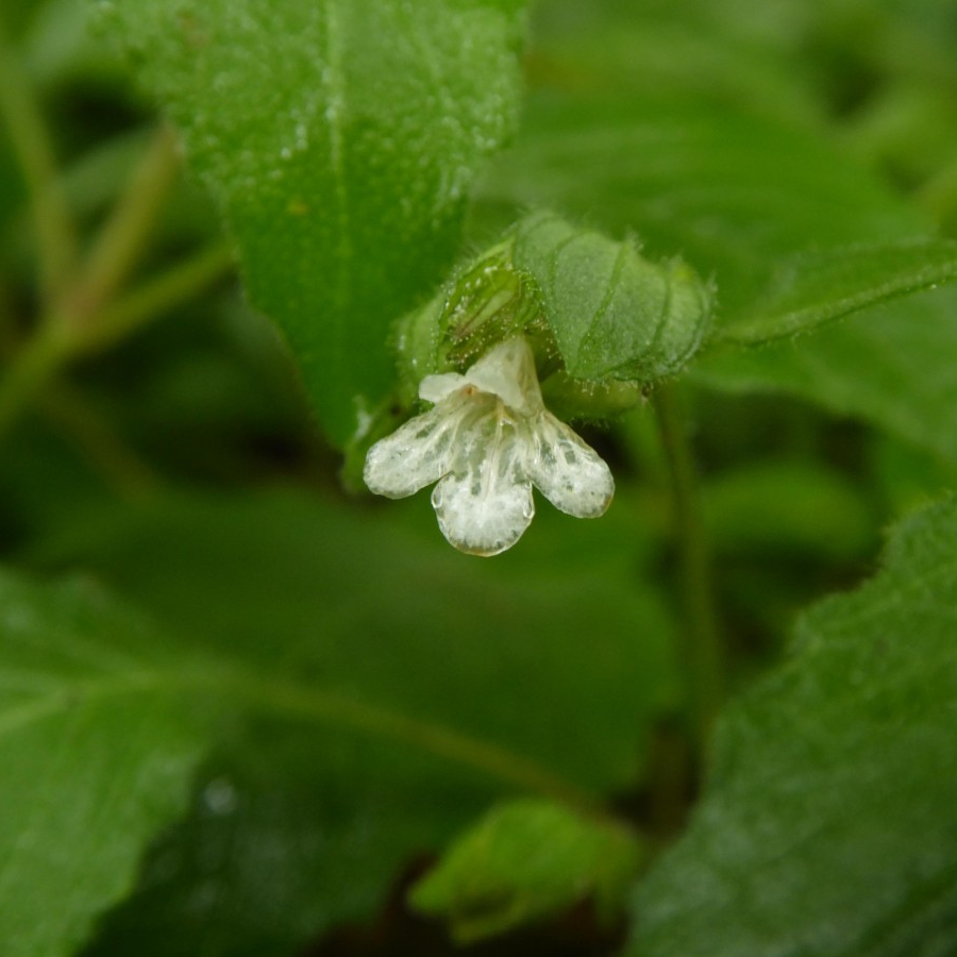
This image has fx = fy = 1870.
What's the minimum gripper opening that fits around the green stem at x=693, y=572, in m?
0.002 metres.

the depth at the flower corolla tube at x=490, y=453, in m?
0.077 metres.

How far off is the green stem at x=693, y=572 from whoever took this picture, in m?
0.098 metres.

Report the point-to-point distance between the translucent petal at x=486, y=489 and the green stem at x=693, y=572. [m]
0.024 metres.

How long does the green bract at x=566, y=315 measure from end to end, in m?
0.012 metres.

